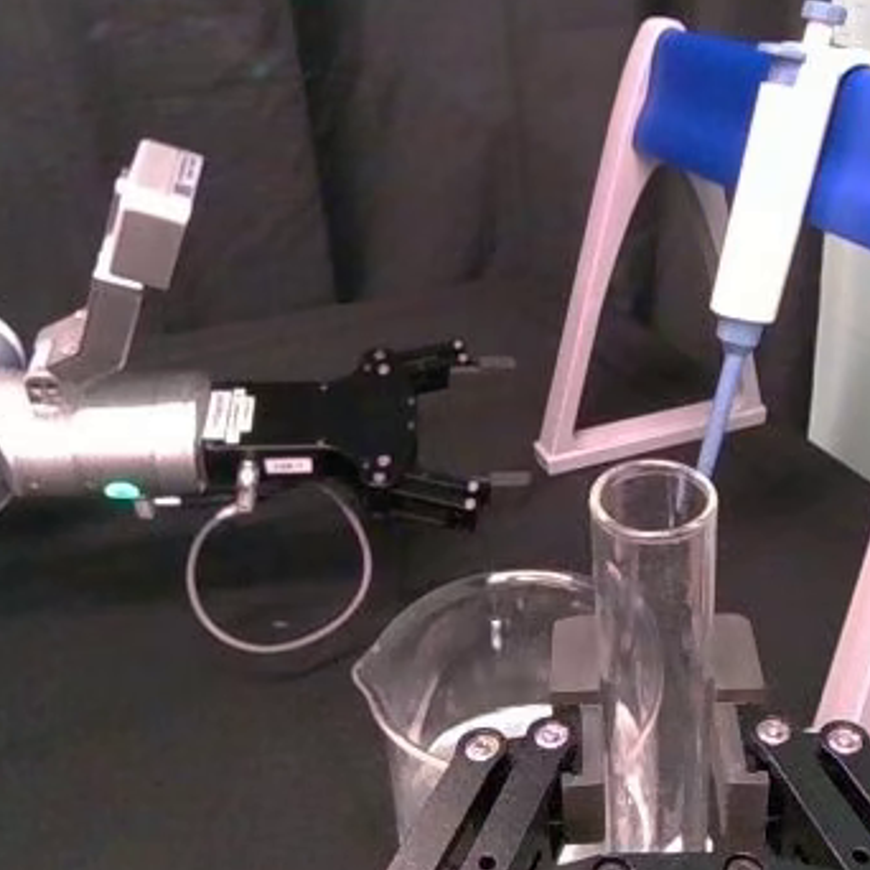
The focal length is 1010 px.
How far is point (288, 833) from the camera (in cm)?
39.8
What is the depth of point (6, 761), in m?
0.43
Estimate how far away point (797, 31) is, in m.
0.92
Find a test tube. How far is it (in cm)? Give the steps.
Position in the image: (655, 507)
Edge pixels: (601, 656), (708, 656)
Size in the image = 708 - 601 = 107 px
True size: about 1.5 cm
Depth = focal length * true size / size in the image = 1010 * 1.5 / 107 = 14.2 cm
